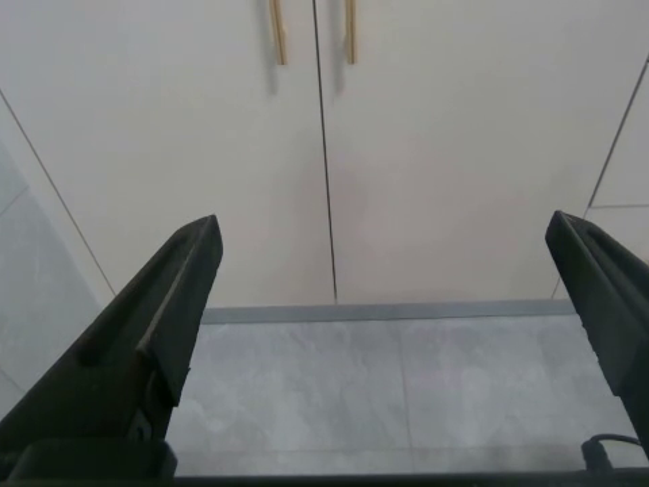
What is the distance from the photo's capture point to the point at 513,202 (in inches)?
28.25

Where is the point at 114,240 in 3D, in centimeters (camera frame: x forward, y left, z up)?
(76.5, 35.2, 0.6)

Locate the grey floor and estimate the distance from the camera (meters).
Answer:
(369,391), 0.885 meters

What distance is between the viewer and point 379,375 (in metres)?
0.909

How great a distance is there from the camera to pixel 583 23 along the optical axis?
530mm

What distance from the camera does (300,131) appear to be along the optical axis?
630 millimetres

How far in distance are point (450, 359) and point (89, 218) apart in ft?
2.391

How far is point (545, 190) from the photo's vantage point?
27.56 inches

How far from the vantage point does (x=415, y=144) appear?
645 mm

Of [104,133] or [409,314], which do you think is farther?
[409,314]

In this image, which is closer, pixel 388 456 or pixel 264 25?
pixel 264 25

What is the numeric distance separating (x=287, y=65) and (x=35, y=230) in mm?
456

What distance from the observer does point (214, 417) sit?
2.868 feet

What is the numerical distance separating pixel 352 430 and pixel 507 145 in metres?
0.583

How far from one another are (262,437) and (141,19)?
70.9cm

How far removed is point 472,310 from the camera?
0.980m

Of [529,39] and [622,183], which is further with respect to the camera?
[622,183]

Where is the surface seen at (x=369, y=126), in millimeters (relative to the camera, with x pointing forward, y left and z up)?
(627, -66, 166)
